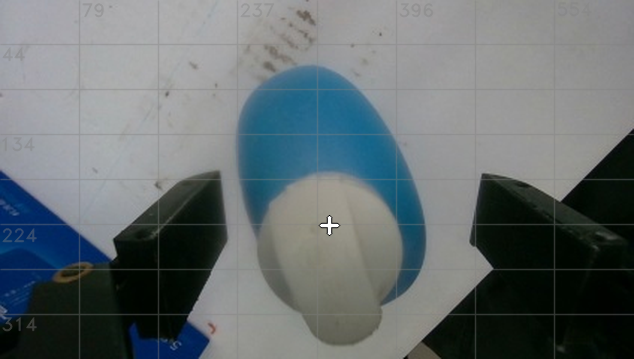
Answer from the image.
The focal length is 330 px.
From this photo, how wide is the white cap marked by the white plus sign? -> about 29mm
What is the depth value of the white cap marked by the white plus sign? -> about 64mm
